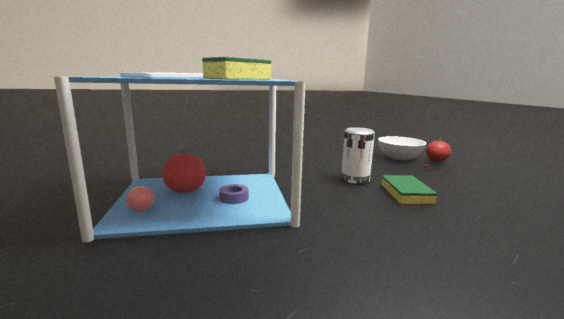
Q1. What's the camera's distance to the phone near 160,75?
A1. 448 mm

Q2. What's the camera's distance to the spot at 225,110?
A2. 2065 mm

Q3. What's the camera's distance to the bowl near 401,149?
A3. 862 mm

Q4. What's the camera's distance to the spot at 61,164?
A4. 792 mm

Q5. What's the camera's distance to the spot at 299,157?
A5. 459 mm

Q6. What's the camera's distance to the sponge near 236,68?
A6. 457 mm

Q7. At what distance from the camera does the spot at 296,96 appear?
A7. 436 mm

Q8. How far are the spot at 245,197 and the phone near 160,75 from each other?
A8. 253 mm

